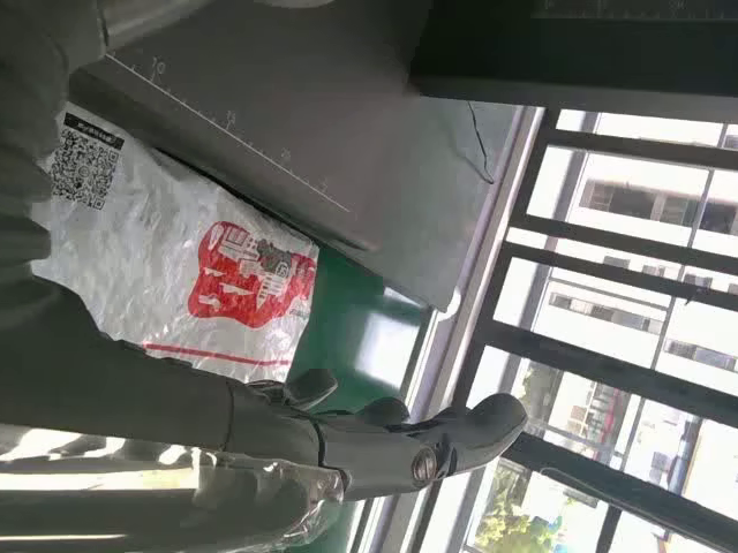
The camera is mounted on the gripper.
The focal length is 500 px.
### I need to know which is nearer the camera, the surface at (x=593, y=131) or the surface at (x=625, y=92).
surface at (x=625, y=92)

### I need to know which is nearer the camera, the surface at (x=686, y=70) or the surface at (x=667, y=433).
surface at (x=686, y=70)

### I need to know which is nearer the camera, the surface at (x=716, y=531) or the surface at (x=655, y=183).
surface at (x=716, y=531)

